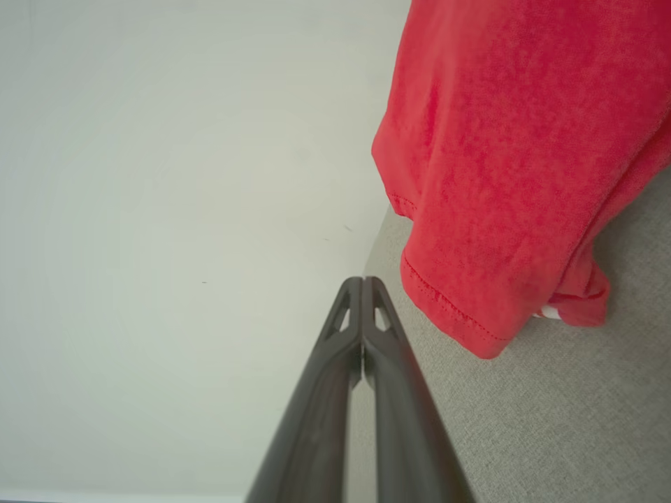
In camera coordinates, the spot at (0, 40) has a depth of 17.3 inches.
Ranking the spot at (182, 28) and the spot at (199, 481) by depth, the farther comes out as the spot at (199, 481).
In terms of distance to the camera, between the spot at (265, 159) and the spot at (521, 177) the larger belongs to the spot at (265, 159).
